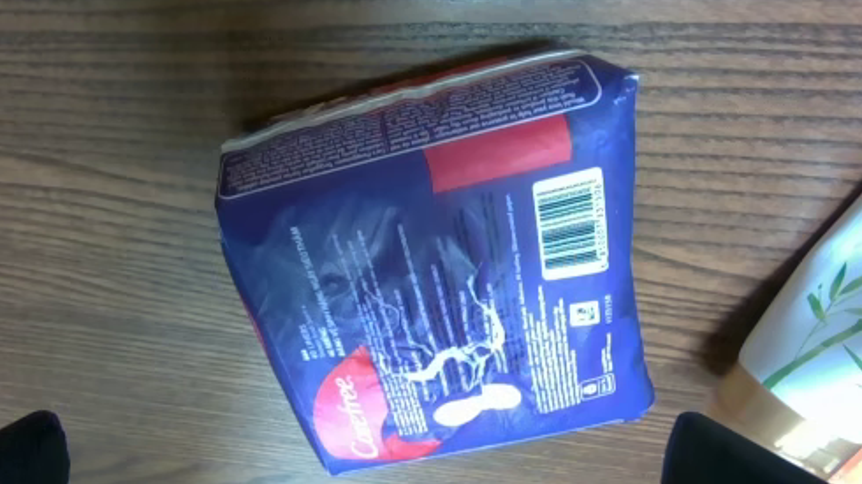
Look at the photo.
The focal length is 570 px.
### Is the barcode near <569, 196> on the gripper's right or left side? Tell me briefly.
From the hand's current position, the barcode near <569, 196> is to the right.

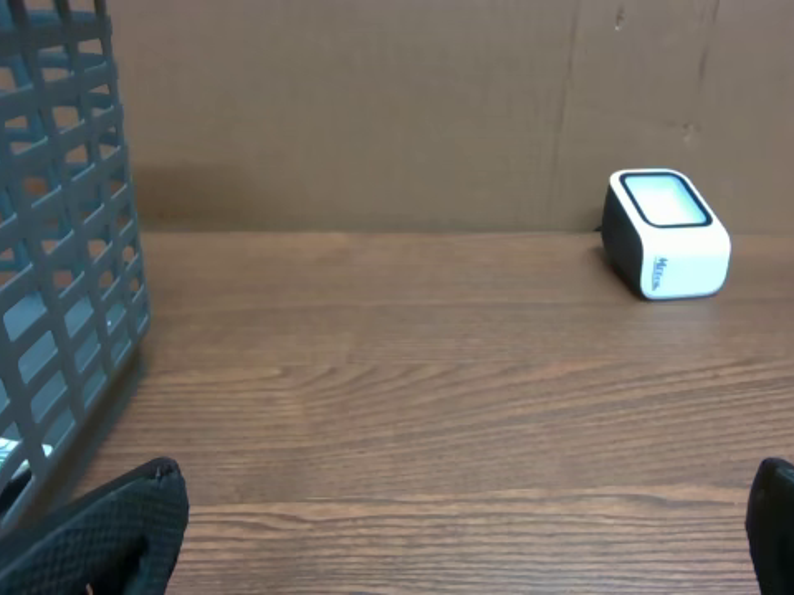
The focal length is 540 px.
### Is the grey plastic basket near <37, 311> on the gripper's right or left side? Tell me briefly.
From the hand's current position, the grey plastic basket near <37, 311> is to the left.

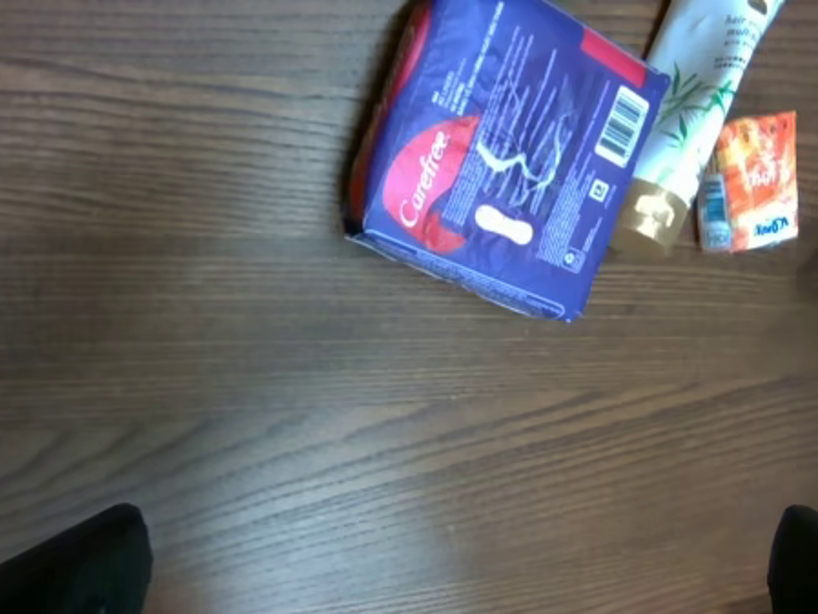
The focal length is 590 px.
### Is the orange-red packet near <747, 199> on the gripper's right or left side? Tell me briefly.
From the hand's current position, the orange-red packet near <747, 199> is to the right.

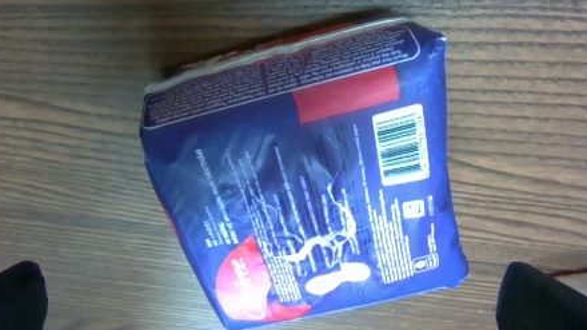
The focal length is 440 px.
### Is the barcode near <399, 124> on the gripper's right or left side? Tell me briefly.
From the hand's current position, the barcode near <399, 124> is to the right.

